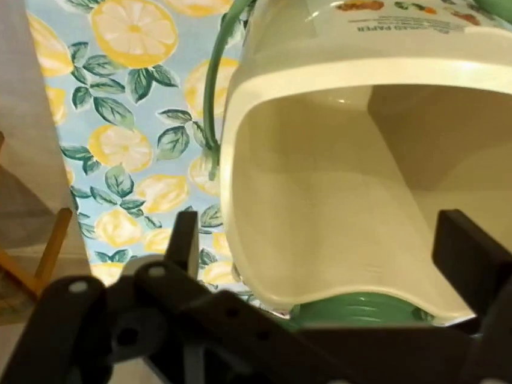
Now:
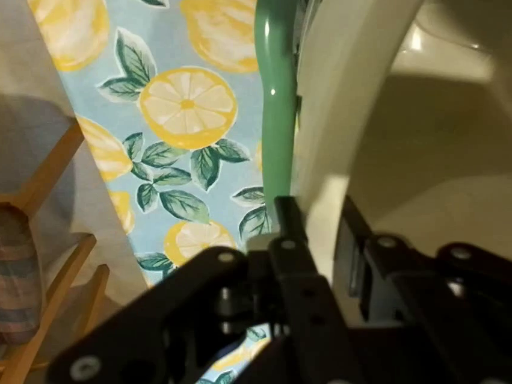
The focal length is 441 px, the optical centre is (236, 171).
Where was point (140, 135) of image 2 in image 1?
[86, 44]
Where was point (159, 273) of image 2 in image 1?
[80, 163]
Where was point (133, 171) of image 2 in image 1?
[73, 73]
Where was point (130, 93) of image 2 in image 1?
[84, 6]
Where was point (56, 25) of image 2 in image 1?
out of view
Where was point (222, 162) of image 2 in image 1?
[154, 84]
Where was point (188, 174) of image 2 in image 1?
[123, 87]
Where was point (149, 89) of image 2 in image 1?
[102, 8]
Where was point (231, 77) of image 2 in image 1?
[178, 16]
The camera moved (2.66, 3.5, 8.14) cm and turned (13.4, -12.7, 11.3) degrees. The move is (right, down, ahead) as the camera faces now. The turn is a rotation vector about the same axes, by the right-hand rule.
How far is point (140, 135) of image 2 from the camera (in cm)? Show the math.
Same point in image 1: (86, 44)
Lens distortion: small
Without the rotation = (86, 44) rotated by (-13.4, 12.7, -11.3) degrees = (182, 174)
Shift in x = 182 − 140 = 42 px
Pixels from centre = 182 − 236 = -54 px
Depth = (focal length × move right − pixels from centre × move ahead) / shift = (441 × 2.66 − (-54) × 8.14) / 42 = (1173.06 − (-439.56)) / 42 = 1612.62 / 42 = 38.4 cm
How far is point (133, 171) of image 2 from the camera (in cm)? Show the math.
Same point in image 1: (73, 73)
Lens distortion: small
Without the rotation = (73, 73) rotated by (-13.4, 12.7, -11.3) degrees = (174, 202)
Shift in x = 174 − 133 = 41 px
Pixels from centre = 174 − 236 = -62 px
Depth = (focal length × move right − pixels from centre × move ahead) / shift = (441 × 2.66 − (-62) × 8.14) / 41 = (1173.06 − (-504.68)) / 41 = 1677.74 / 41 = 40.9 cm
